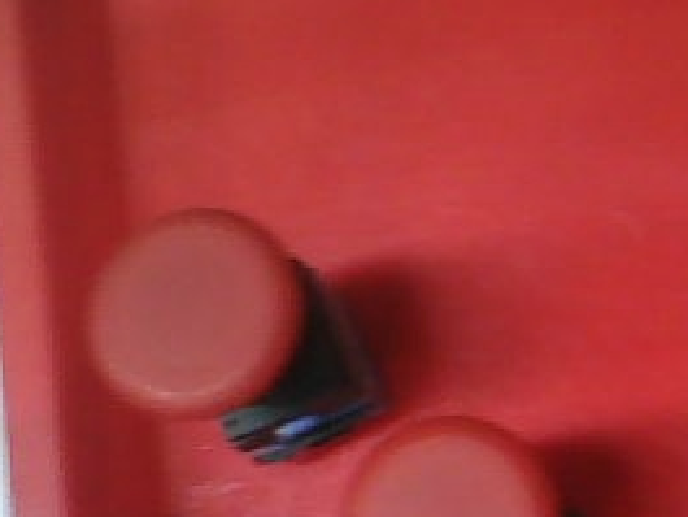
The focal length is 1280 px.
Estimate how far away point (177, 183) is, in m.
0.32
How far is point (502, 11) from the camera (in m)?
0.31
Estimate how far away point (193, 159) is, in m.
0.32
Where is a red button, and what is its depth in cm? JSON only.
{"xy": [196, 318], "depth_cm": 23.5}
